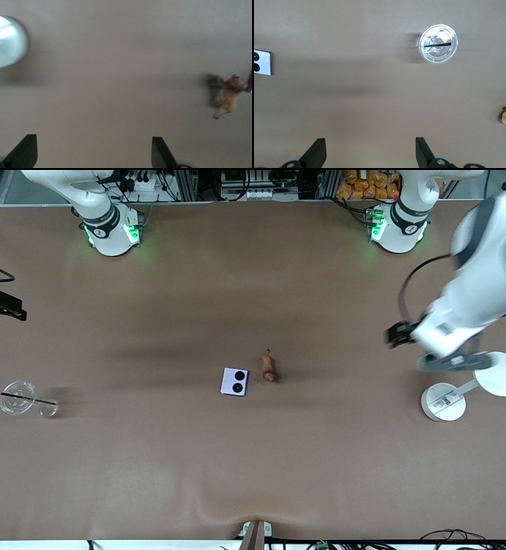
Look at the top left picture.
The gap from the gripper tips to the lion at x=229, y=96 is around 15.7in.
